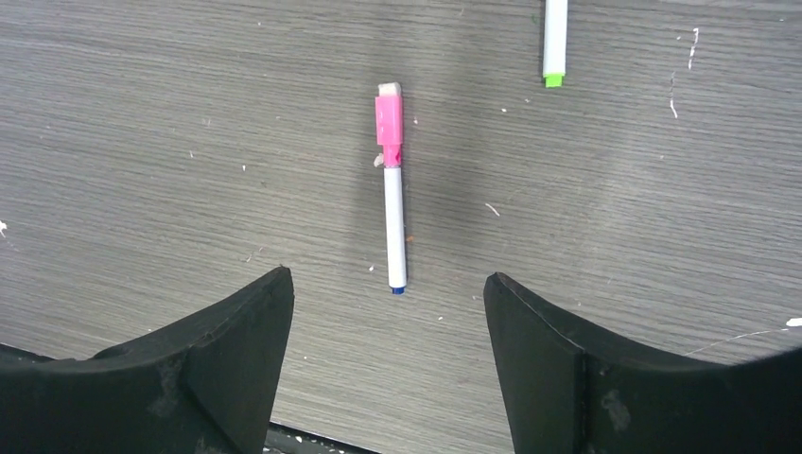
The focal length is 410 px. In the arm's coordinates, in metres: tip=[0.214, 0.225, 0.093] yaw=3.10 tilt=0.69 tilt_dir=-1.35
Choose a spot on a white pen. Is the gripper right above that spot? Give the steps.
White pen: pixel (388, 101)
Where the gripper would land: (421, 234)
Offset right in the image ≈ -0.015 m
Offset up in the image ≈ 0.069 m
Image right, in the arm's axes = (cos(yaw), sin(yaw)) = (cos(3.10), sin(3.10)) = (-0.999, 0.042)
Image up, in the arm's axes = (-sin(yaw), cos(yaw)) = (-0.042, -0.999)
Move = offset right × image right + offset up × image up = -0.015 × (-0.999, 0.042) + 0.069 × (-0.042, -0.999) = (0.012, -0.070) m
Goal = tip + move = (0.214, 0.225) + (0.012, -0.070) = (0.226, 0.155) m
Length of the move = √(0.012² + (-0.070)²) = 0.071 m
Lined up (within 0.02 m)? 0.071 ≥ 0.02, so no
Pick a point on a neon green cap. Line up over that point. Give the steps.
Neon green cap: pixel (552, 78)
Where the gripper would land: (421, 234)
Offset right in the image ≈ 0.063 m
Offset up in the image ≈ 0.079 m
Image right, in the arm's axes = (cos(yaw), sin(yaw)) = (cos(3.10), sin(3.10)) = (-0.999, 0.042)
Image up, in the arm's axes = (-sin(yaw), cos(yaw)) = (-0.042, -0.999)
Move = offset right × image right + offset up × image up = 0.063 × (-0.999, 0.042) + 0.079 × (-0.042, -0.999) = (-0.066, -0.076) m
Goal = tip + move = (0.214, 0.225) + (-0.066, -0.076) = (0.148, 0.149) m
Length of the move = √((-0.066)² + (-0.076)²) = 0.101 m
Lined up already (within 0.02 m)? 0.101 ≥ 0.02, so no
